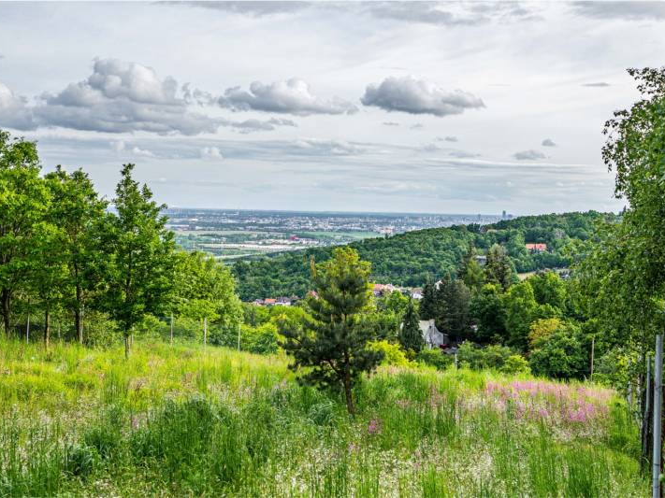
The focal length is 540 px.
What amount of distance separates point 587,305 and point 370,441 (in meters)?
4.11

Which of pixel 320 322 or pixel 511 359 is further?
pixel 511 359

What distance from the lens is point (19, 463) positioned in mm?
6466

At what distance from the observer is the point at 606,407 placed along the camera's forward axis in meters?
12.0

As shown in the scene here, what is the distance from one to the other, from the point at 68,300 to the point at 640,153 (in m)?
14.9

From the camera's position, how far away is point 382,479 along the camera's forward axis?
673 cm

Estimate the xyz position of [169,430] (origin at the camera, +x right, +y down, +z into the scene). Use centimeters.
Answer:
(-238, 265, 799)

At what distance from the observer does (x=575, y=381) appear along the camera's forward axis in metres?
18.6

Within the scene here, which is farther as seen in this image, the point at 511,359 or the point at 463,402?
the point at 511,359

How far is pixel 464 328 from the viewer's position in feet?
229

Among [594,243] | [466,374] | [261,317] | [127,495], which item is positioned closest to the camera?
[127,495]

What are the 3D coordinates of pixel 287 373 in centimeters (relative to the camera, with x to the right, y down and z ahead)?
(-114, 316, 1380)

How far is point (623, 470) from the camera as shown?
25.8 ft

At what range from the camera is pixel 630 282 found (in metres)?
7.07

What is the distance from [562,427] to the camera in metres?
10.4

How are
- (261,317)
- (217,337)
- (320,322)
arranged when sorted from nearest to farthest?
(320,322)
(217,337)
(261,317)

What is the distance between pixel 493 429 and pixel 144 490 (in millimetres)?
6075

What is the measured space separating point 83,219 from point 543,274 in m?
62.4

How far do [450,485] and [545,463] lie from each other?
1658 mm

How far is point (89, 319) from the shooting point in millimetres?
18999

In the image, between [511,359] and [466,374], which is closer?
[466,374]

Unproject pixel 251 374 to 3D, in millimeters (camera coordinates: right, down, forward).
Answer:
(-1993, 3077, 13367)

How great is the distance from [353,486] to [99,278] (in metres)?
11.9
